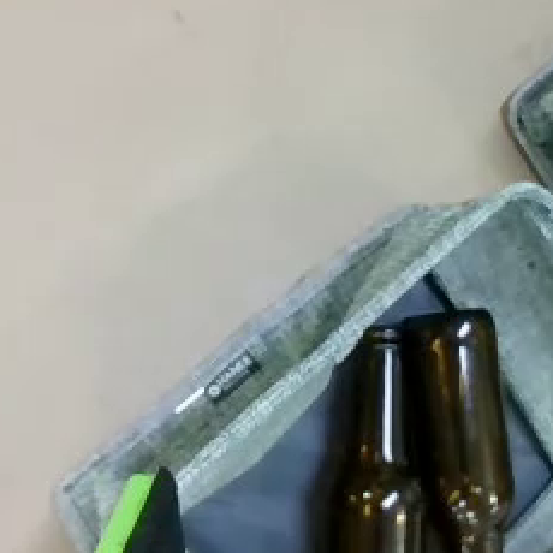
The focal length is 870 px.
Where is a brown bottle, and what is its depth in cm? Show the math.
Position in the image: (381, 506)
Edges: (337, 512), (421, 514)
Size in pixels = √((421 − 337)² + (514 − 512)²) = 84 px
Actual size ≈ 4.5 cm
Depth = focal length × actual size / size in pixels = 870 × 4.5 / 84 = 46.6 cm
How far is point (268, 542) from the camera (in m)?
0.456
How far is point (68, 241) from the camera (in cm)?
44.2
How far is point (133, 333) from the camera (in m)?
0.451
